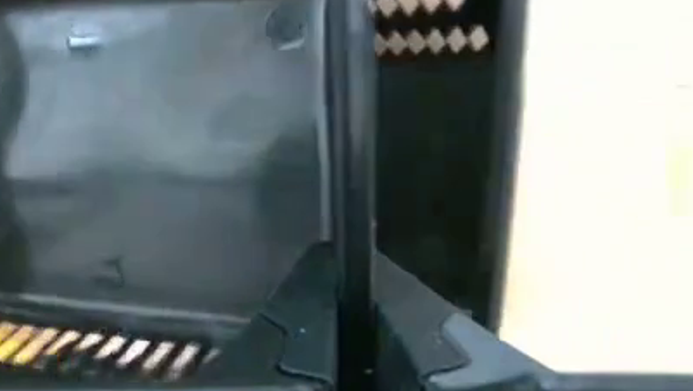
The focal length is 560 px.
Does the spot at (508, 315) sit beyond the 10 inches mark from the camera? no
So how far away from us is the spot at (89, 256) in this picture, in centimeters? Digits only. 20.4
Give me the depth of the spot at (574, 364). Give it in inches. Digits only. 7.1
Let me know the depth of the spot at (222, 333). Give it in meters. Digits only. 0.192
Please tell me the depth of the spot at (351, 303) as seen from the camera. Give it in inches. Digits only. 3.1
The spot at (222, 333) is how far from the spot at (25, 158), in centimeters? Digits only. 10.2
